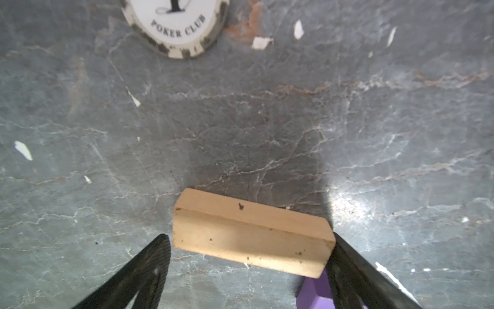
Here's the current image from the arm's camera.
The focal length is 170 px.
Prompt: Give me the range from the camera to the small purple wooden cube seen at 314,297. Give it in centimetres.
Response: 9.3 centimetres

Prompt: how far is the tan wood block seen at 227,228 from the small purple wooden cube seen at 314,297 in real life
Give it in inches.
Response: 2.5 inches

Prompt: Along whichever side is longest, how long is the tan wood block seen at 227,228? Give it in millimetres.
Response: 73 millimetres

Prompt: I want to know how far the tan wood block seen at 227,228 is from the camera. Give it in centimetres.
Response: 7.7 centimetres

